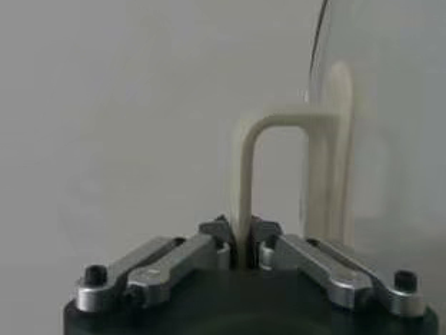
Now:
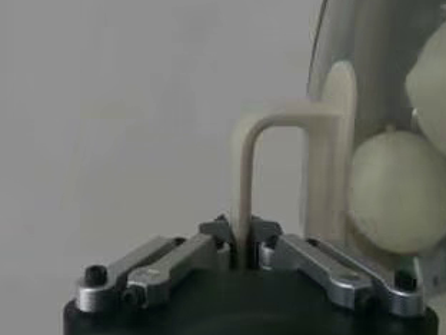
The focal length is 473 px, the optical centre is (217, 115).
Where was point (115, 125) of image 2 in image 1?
out of view
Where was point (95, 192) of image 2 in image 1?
out of view
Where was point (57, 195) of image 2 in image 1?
out of view
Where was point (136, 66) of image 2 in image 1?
out of view
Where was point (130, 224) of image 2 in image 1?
out of view
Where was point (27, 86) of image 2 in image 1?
out of view
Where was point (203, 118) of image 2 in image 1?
out of view
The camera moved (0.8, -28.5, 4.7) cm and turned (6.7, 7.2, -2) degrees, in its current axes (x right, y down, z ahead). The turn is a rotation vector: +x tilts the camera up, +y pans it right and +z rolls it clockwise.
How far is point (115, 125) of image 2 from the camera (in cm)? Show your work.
Match in image 1: out of view, so can't triangulate
Depth by eye ≈ 51.4 cm
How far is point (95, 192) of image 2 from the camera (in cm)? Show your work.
Match in image 1: out of view, so can't triangulate
Depth by eye ≈ 52.6 cm
